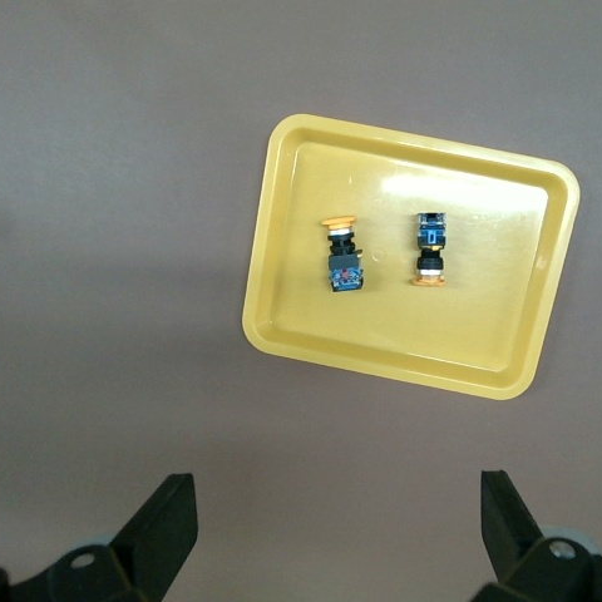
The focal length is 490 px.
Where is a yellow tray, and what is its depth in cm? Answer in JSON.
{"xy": [465, 335], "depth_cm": 56.2}
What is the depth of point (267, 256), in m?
0.54
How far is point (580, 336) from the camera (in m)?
0.55
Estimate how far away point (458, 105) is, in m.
0.52
